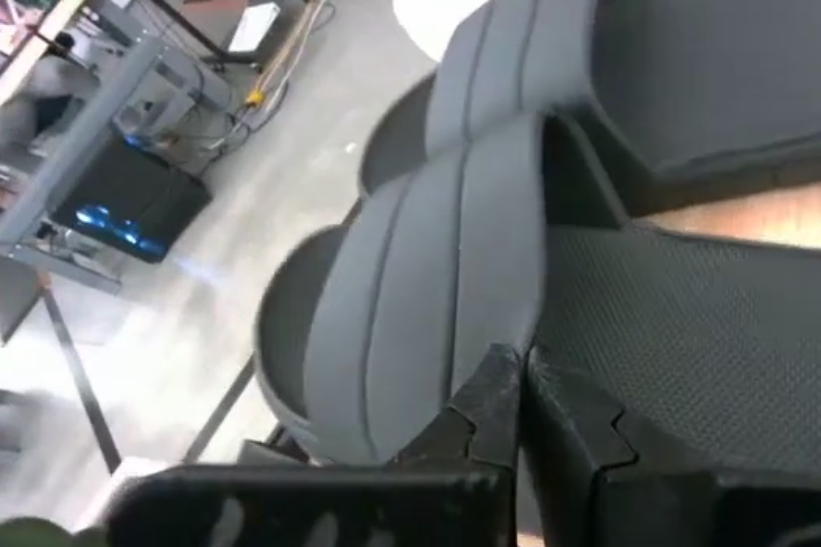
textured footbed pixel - x=742, y=343
